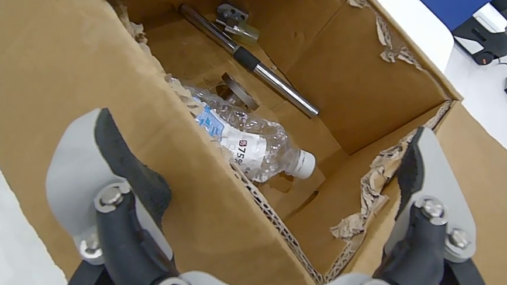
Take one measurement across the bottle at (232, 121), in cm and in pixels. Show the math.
Actual span ≈ 12.9 cm
Edge pixels: (195, 87), (289, 174)
Span in the image = √((289 − 195)² + (174 − 87)²) = 128 px
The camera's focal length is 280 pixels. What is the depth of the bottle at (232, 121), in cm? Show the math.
Depth = focal length × actual span ÷ span in the image = 280 × 12.9 ÷ 128 = 28.2 cm
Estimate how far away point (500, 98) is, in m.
2.25
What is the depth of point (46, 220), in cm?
15.0
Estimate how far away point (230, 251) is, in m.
0.13
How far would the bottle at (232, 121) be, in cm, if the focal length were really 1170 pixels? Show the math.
Depth = focal length × actual span ÷ span in the image = 1170 × 12.9 ÷ 128 = 117.9 cm
